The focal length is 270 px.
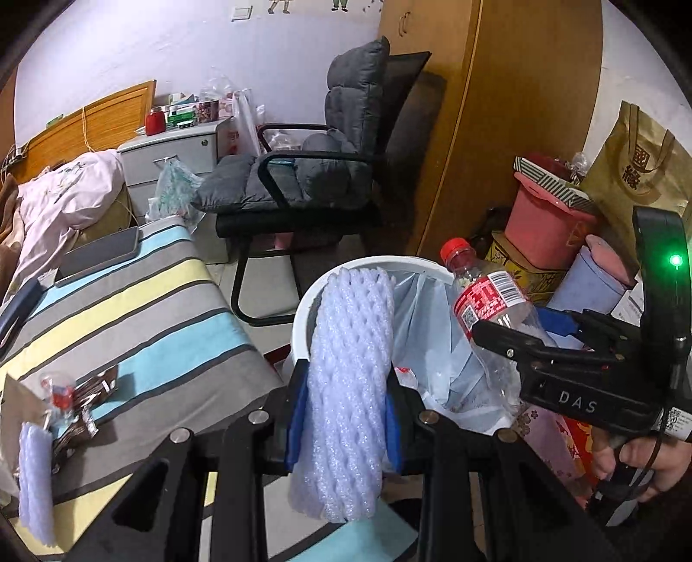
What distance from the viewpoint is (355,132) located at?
493mm

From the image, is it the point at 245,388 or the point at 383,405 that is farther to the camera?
the point at 245,388

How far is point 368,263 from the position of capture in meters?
0.31

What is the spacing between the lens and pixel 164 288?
24.5 cm

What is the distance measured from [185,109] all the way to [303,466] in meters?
1.16

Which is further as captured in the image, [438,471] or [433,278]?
[433,278]

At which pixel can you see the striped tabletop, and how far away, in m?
[142,320], 0.210 m

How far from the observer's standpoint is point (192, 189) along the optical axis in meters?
0.73

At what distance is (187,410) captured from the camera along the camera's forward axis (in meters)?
0.16

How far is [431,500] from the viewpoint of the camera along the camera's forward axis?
46mm

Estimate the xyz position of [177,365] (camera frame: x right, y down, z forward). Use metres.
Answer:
(-0.138, 0.056, 0.186)

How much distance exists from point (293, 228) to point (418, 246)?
0.35 m

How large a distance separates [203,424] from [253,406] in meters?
0.04

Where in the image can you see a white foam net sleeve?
(346, 381)

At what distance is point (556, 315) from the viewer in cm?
15.9

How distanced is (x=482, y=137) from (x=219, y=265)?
1.02m

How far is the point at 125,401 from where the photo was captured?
0.496 ft

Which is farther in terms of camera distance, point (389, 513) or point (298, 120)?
point (298, 120)

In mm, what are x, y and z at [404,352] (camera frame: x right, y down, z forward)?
(89, 77, 370)
